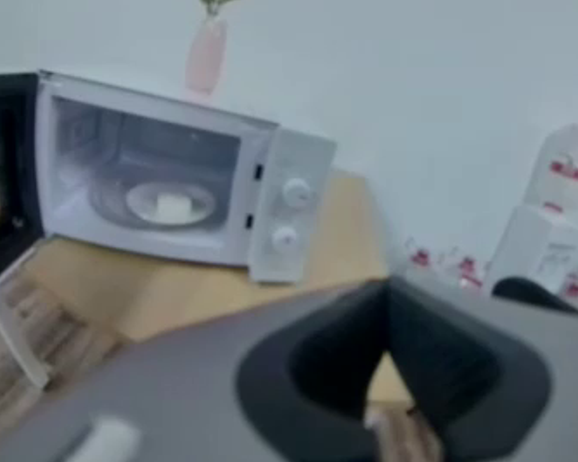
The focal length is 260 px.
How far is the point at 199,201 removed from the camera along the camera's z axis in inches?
18.88

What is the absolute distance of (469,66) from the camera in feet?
2.671

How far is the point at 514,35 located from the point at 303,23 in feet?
3.480

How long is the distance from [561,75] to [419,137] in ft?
3.070

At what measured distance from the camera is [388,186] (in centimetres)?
113.1

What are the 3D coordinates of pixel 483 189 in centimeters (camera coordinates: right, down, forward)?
(94.7, -15.7, 104.6)

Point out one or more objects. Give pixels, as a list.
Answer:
- plate (137, 206)

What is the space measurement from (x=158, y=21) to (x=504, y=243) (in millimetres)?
2163

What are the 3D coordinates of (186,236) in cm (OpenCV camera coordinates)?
(-15.7, 1.2, 42.3)

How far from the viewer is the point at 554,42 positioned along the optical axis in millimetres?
621

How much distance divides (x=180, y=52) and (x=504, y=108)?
1623mm

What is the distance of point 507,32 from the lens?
0.684 metres

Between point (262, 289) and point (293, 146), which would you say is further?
point (262, 289)

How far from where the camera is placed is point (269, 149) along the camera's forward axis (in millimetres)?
339

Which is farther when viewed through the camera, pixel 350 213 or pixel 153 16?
pixel 153 16

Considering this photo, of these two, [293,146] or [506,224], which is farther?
[506,224]

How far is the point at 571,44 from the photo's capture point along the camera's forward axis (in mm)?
586

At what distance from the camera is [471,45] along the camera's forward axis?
0.769 meters
